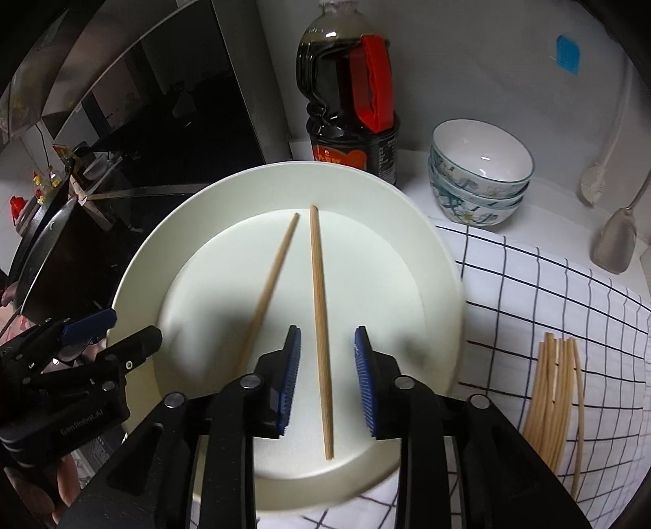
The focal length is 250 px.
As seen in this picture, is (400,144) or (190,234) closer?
(190,234)

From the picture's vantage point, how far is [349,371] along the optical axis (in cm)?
17.6

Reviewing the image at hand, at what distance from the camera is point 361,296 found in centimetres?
20.7

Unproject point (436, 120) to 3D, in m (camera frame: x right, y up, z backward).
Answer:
(0.138, 0.197, -0.248)

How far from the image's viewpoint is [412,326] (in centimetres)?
18.6

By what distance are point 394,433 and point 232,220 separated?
26.3 cm

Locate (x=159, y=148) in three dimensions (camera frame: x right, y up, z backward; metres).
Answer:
(-0.283, 0.219, -0.312)

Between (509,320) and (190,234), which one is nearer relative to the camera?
(509,320)

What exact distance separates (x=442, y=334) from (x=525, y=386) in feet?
0.405

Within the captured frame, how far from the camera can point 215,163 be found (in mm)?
319

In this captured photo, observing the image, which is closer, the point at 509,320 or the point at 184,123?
the point at 509,320

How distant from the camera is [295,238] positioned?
0.247 m

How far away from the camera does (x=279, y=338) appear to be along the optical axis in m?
0.196

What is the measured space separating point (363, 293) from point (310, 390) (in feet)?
0.292

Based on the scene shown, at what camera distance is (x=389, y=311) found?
0.196 m

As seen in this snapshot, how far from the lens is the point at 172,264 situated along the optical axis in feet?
0.783

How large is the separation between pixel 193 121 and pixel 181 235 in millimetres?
169
